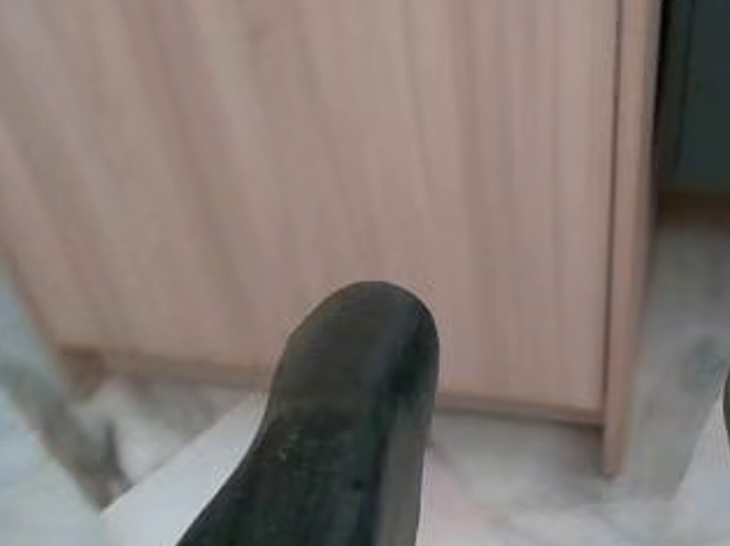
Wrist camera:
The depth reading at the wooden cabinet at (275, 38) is 680 millimeters.
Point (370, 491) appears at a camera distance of 67 millimeters.
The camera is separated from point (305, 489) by 67 millimeters.
